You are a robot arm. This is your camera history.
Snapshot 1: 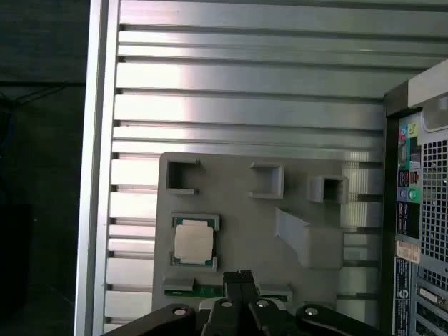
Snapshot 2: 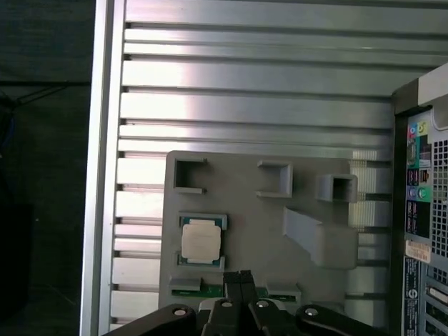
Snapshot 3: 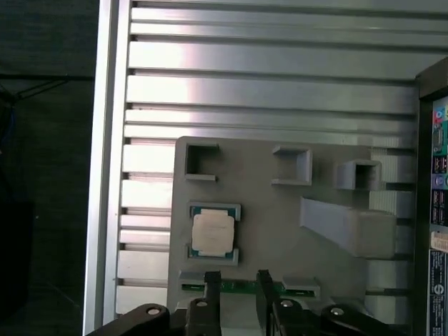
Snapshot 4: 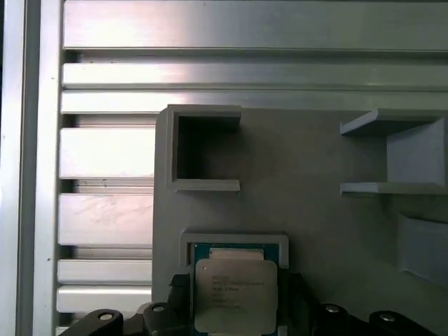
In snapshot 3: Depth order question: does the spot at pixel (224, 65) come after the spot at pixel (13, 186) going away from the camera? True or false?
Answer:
false
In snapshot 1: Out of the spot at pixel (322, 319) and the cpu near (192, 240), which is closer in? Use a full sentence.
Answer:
Depth-wise, of the spot at pixel (322, 319) and the cpu near (192, 240), the nearer is the spot at pixel (322, 319).
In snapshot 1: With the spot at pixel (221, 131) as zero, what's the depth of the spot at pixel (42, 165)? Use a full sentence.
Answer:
With the spot at pixel (221, 131) set to zero depth, the spot at pixel (42, 165) sits at 844 millimetres.
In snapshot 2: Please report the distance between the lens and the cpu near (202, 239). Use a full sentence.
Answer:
The cpu near (202, 239) sits 316 millimetres from the camera.
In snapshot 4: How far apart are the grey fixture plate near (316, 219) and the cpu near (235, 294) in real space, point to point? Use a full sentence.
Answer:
In the real scene, the grey fixture plate near (316, 219) and the cpu near (235, 294) are separated by 62 millimetres, point to point.
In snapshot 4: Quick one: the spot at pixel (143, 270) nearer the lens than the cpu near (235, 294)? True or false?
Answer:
false
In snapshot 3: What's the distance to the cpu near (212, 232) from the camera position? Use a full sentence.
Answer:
From where the picture was taken, the cpu near (212, 232) is about 296 millimetres away.
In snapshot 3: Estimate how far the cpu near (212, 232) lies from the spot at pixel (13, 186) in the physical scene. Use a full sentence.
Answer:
Measured in 3D, the distance from the spot at pixel (13, 186) to the cpu near (212, 232) is 1225 millimetres.
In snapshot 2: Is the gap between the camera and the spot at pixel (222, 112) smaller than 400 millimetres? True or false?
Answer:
true
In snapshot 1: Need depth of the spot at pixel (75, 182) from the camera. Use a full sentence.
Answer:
The distance from the camera to the spot at pixel (75, 182) is 1188 millimetres.
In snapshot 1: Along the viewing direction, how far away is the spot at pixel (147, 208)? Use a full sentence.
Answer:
The camera sees the spot at pixel (147, 208) at a depth of 343 millimetres.
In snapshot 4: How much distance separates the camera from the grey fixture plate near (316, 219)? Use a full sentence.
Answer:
The grey fixture plate near (316, 219) sits 163 millimetres from the camera.
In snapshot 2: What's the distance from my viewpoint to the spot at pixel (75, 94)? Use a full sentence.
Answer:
The depth of the spot at pixel (75, 94) is 1202 millimetres.
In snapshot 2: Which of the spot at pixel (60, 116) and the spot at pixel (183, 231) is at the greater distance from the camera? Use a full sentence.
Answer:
Depth comparison of the spot at pixel (60, 116) and the spot at pixel (183, 231): the farther is the spot at pixel (60, 116).
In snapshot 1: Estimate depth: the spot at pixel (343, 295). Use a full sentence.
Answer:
The camera is separated from the spot at pixel (343, 295) by 340 millimetres.
